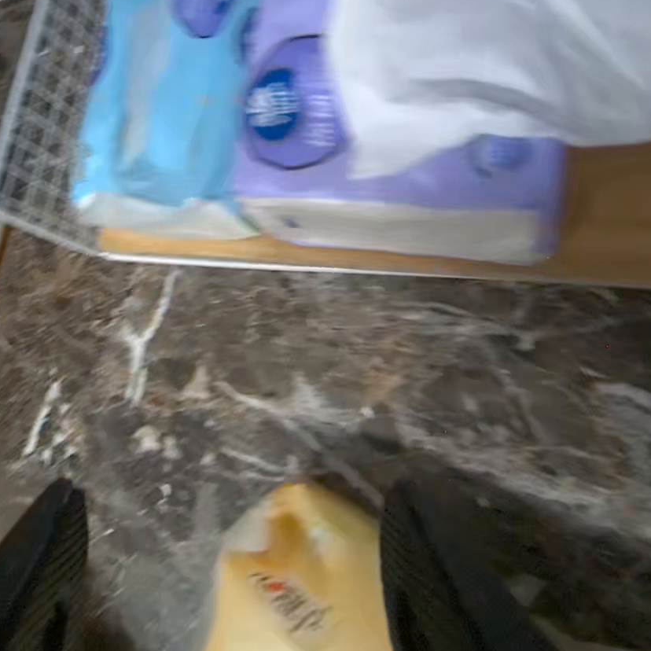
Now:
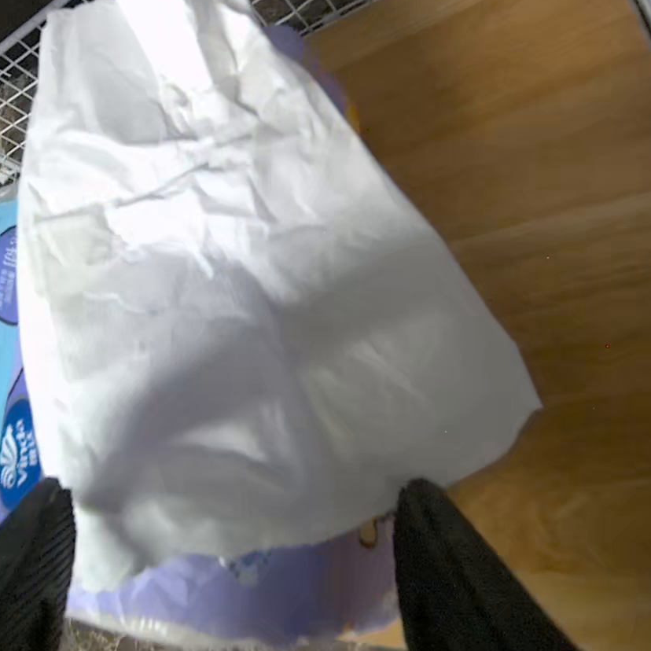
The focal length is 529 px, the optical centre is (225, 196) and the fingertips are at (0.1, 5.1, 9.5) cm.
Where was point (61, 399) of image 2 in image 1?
[379, 35]
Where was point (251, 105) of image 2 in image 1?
out of view
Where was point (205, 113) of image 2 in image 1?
out of view
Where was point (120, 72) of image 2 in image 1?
out of view
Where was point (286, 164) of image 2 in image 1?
out of view
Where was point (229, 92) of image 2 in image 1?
out of view
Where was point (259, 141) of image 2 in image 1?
out of view
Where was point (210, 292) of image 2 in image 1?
out of view
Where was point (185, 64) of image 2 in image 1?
out of view
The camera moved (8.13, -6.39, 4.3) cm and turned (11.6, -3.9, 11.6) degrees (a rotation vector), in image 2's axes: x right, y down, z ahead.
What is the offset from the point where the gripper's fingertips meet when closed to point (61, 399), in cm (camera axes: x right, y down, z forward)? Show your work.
Match in image 1: (379, 35)
Lens distortion: small
Corrected for the turn = (379, 35) rotated by (-11.6, 3.9, -11.6) degrees = (386, 114)
Shift in x = 386 - 61 = 325 px
Pixels from centre = 386 - 225 = 161 px
Depth = (focal length * move right - pixels from centre * move ahead) / shift = (529 * 8.13 - 161 * 4.3) / 325 = (4300.77 - 692.3) / 325 = 3608.47 / 325 = 11.1 cm
Right of the camera: about -3.4 cm
Down from the camera: about 4.0 cm
Offset = (right, down, depth) - fingertips = (-3.4, 4.0, 11.1) - (0.1, 5.1, 9.5) = (-3.5, -1.1, 1.6) cm
Between the fingers? no
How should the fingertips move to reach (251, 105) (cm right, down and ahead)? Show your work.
Match in image 1: out of view, so can't triangulate
Depth: about 12.5 cm
Right of the camera: about 0.6 cm
Down from the camera: about -2.0 cm
Offset = (right, down, depth) - fingertips = (0.6, -2.0, 12.5) - (0.1, 5.1, 9.5) = (0.5, -7.1, 3.0) cm
Between the fingers? no
